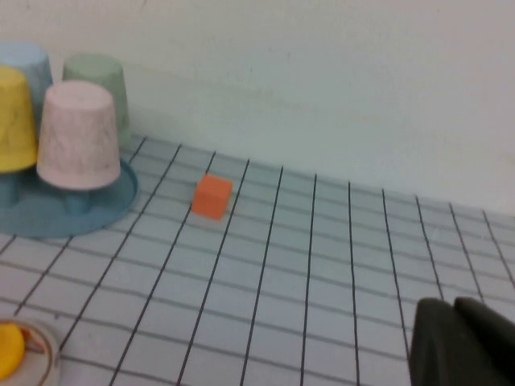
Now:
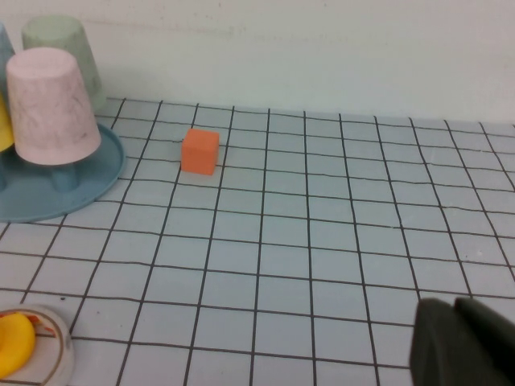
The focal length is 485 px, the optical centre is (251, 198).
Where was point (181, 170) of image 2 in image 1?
[190, 211]
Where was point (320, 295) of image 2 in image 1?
[312, 352]
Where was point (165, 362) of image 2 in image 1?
out of view
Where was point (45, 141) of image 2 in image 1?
[68, 162]
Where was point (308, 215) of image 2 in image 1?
[309, 272]
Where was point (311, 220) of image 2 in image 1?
[311, 278]
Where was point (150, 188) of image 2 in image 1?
[158, 224]
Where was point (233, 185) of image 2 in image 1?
[239, 232]
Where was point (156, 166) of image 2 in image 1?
[167, 204]
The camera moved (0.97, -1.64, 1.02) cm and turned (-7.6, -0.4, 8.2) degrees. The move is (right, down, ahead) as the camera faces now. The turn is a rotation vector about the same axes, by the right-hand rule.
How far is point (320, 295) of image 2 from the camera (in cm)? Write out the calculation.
Same point in image 1: (312, 352)
Lens distortion: small
Without the rotation = (312, 352) rotated by (7.6, 0.4, -8.2) degrees = (330, 274)
Parallax in y = 274 - 295 = -21 px
Pixels from centre = 274 - 198 = 76 px
Depth = (focal length · move down - pixels from centre · move ahead) / parallax = (485 · (-1.64) - 76 · 1.02) / (-21) = (-795.4 - 77.52) / (-21) = -872.92 / (-21) = 41.6 cm
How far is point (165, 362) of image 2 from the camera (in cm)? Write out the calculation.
Same point in image 1: out of view, so can't triangulate
Depth ≈ 35.5 cm
